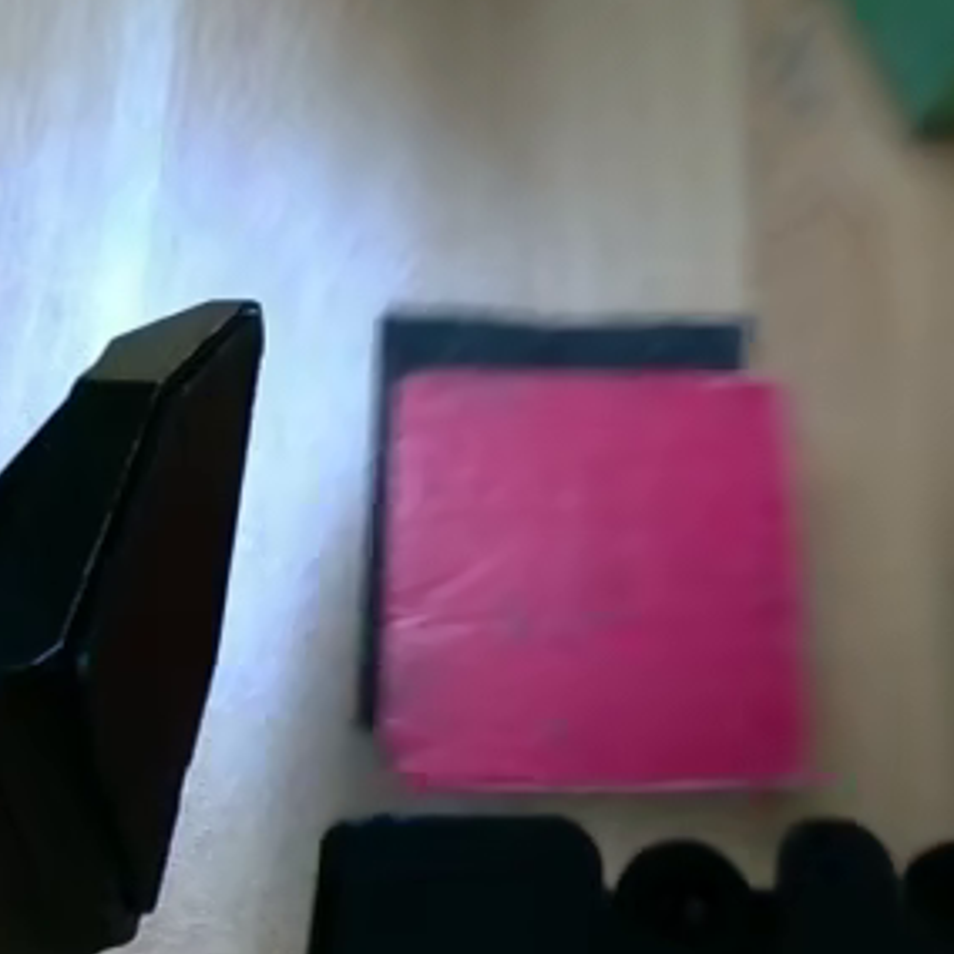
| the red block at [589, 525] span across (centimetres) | 4.1 |
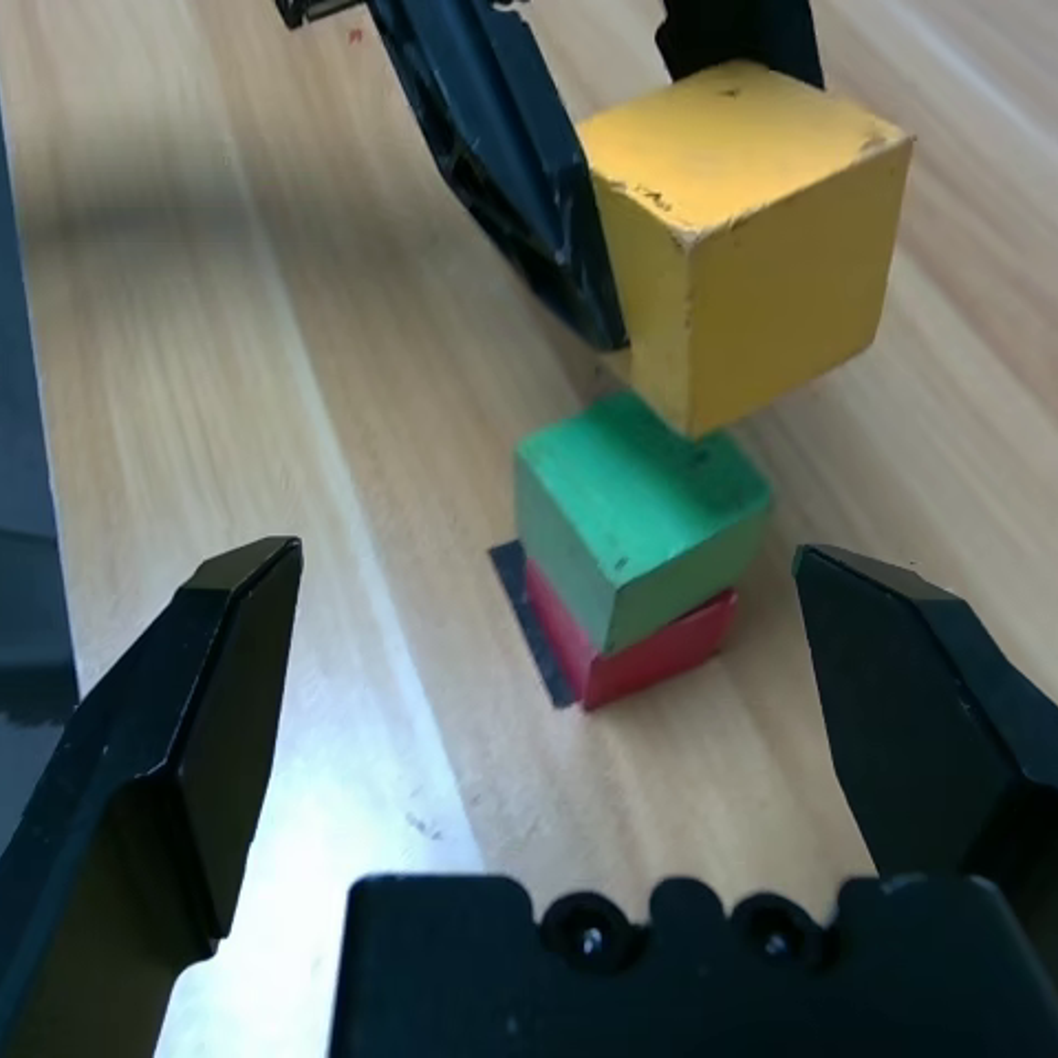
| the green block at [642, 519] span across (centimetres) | 5.1 |
